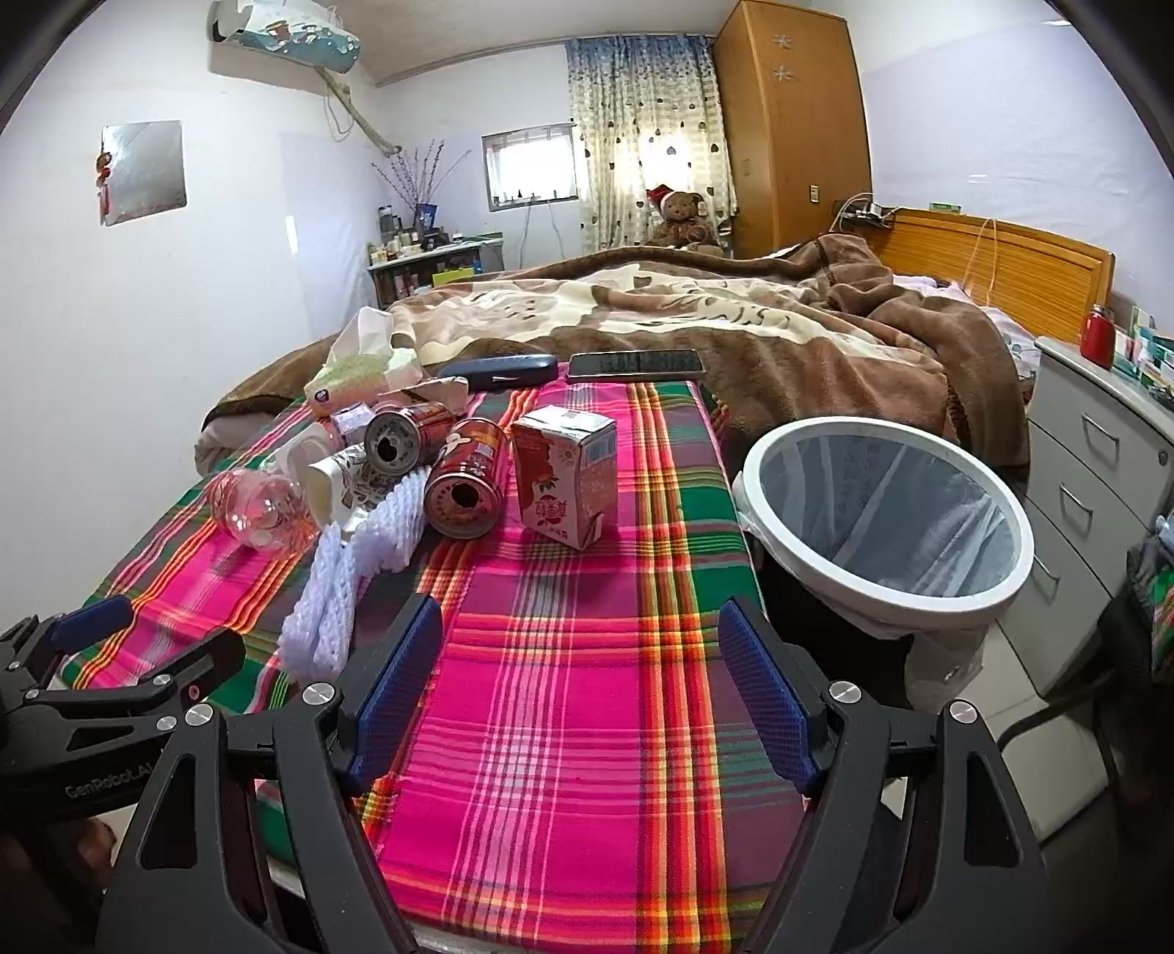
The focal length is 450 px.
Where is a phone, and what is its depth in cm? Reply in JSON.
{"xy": [593, 365], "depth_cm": 52.0}
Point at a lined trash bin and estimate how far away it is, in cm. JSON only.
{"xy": [894, 525], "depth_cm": 35.7}
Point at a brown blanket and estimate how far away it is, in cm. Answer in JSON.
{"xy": [808, 332], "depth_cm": 70.3}
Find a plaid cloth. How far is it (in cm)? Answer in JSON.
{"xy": [580, 789], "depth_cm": 14.4}
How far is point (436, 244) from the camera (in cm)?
232.8
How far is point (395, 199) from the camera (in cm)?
229.9
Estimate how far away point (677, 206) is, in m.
2.215
